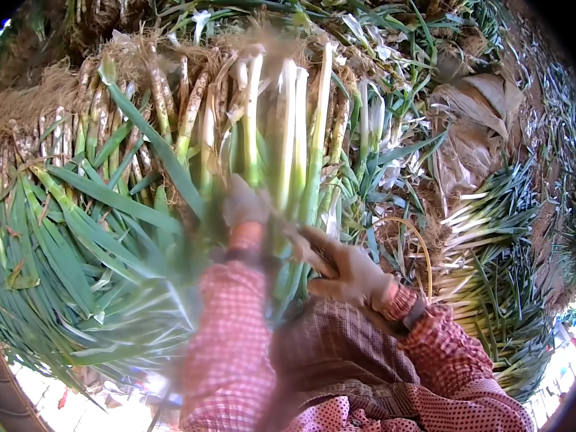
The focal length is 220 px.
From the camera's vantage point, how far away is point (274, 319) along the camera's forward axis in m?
0.49

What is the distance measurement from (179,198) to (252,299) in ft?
0.89

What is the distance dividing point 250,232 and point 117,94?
431 millimetres

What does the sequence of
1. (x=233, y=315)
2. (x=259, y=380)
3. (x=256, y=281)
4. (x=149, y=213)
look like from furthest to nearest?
(x=149, y=213) > (x=256, y=281) > (x=233, y=315) > (x=259, y=380)

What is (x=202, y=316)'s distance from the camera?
254 mm

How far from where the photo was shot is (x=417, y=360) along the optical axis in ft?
0.80

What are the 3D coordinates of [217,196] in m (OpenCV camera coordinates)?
(-0.158, -0.045, 0.484)

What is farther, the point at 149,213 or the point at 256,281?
the point at 149,213

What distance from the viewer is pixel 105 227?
0.38 meters

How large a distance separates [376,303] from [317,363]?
0.693 feet

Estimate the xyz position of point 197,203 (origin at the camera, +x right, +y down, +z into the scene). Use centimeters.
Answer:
(-19.2, -2.8, 44.3)

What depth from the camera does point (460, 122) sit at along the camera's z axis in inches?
28.60

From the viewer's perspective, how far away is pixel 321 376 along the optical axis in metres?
0.34

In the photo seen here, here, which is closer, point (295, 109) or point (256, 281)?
point (256, 281)

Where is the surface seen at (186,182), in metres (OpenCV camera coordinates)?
(-0.213, -0.073, 0.429)

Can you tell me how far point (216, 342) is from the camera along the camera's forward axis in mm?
226

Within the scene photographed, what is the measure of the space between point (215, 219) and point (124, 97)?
0.36 metres

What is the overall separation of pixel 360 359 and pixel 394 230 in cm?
67.7

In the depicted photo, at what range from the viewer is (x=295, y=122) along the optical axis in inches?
17.45

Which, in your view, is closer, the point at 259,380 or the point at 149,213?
the point at 259,380

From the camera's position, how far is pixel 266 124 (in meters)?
0.49

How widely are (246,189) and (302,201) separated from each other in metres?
0.12

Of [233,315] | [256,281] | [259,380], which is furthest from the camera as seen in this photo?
[256,281]
